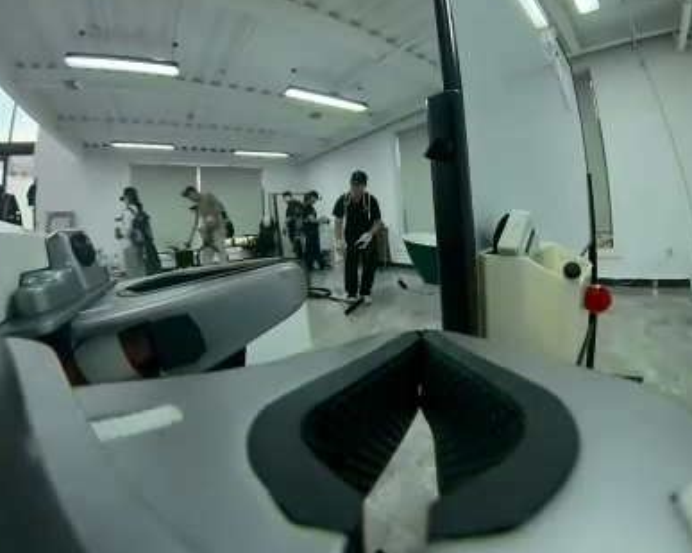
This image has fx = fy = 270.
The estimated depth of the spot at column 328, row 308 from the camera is 288.0 centimetres.
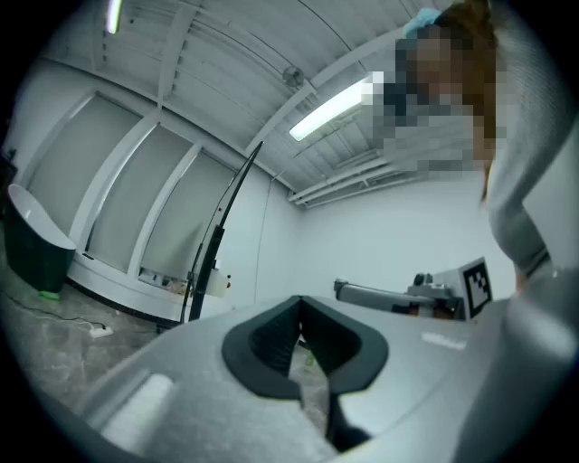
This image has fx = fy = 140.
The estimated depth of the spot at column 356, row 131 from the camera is 135.5 centimetres.
